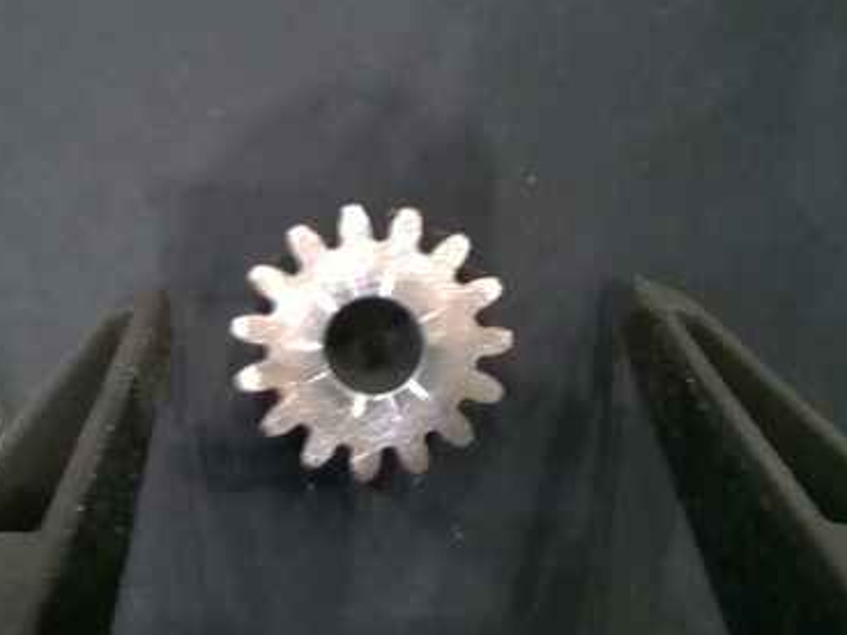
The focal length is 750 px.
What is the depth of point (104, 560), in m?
0.09
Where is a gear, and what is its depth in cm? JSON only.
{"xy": [371, 337], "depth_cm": 13.1}
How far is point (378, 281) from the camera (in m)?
0.12
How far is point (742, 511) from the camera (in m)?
0.09
